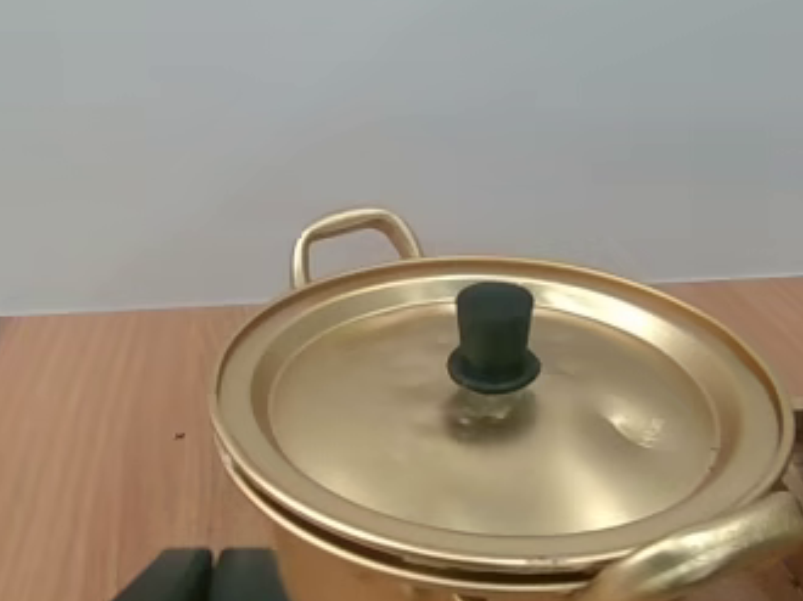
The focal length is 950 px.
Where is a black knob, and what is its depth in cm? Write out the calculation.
Location: (492, 361)
Endpoints: (493, 283), (493, 392)
Apparent span = 392 - 283 = 109 px
Real span: about 3.2 cm
Depth = focal length * real span / apparent span = 950 * 3.2 / 109 = 27.9 cm
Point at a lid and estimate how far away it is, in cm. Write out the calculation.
Location: (541, 422)
Endpoints: (212, 398), (793, 431)
Apparent span = sqrt((793 - 212)^2 + (431 - 398)^2) = 582 px
Real span: about 16.8 cm
Depth = focal length * real span / apparent span = 950 * 16.8 / 582 = 27.4 cm
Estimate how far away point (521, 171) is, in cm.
46.8
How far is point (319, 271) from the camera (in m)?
0.49
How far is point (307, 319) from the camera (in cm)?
32.8
